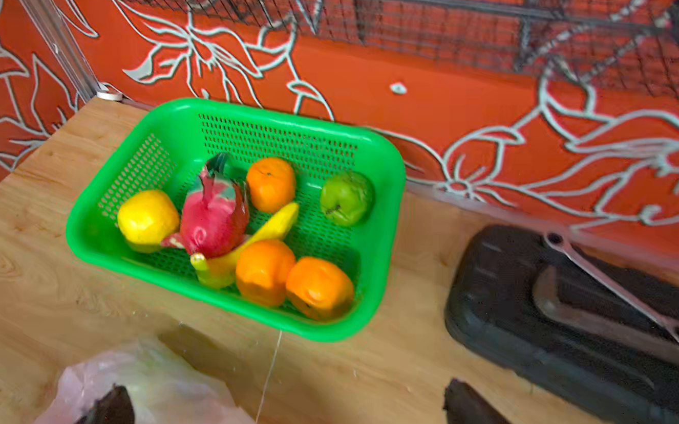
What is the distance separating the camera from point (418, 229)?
1.636 feet

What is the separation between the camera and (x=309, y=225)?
1.595ft

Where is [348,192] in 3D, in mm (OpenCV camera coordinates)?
(8, -23, 442)

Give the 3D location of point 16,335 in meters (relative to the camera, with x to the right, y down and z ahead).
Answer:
(-0.409, 0.147, 0.381)

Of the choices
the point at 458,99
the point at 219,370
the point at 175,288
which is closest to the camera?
the point at 175,288

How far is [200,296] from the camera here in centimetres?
32.5

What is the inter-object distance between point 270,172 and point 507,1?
1.027ft

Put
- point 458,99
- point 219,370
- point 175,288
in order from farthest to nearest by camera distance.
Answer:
point 458,99, point 219,370, point 175,288

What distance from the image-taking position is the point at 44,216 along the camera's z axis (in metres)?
0.475

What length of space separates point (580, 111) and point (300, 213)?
344mm

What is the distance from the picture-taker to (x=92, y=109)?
0.613 meters

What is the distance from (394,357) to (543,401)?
15.0cm

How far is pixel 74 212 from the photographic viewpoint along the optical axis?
1.214 ft

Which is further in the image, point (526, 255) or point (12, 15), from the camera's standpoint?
point (12, 15)

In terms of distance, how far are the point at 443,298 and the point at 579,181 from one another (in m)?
0.222

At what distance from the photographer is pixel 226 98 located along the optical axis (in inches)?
22.34

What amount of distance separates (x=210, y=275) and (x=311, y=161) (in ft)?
0.695

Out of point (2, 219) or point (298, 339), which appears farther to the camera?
point (2, 219)

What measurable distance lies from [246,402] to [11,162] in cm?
61.0

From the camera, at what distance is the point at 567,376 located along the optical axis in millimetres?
352

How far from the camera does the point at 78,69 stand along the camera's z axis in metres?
0.613

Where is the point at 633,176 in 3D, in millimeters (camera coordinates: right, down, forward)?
(334, -39, 453)

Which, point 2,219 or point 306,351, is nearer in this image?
point 306,351
